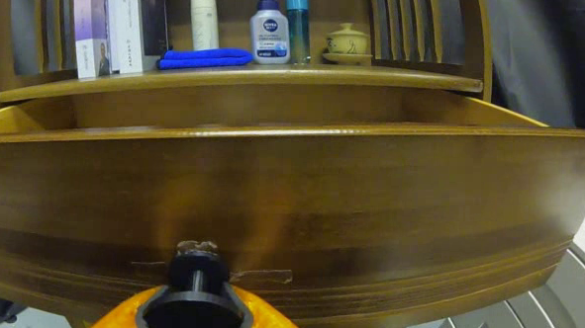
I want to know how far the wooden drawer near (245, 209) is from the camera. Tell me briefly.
About 0.148 meters from the camera.
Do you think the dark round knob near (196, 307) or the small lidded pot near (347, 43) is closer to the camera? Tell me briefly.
Going with the dark round knob.
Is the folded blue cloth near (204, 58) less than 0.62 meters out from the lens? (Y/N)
Y
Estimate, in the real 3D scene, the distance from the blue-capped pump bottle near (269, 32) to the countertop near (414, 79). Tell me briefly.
Roughly 0.282 meters.
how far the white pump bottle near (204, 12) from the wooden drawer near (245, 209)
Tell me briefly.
Somewhere around 0.450 meters.
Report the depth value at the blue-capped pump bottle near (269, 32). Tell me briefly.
It's about 0.482 meters away.
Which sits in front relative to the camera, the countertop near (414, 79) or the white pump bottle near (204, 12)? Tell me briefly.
The countertop, I think.
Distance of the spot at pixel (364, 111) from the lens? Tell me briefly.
Close to 0.425 meters.
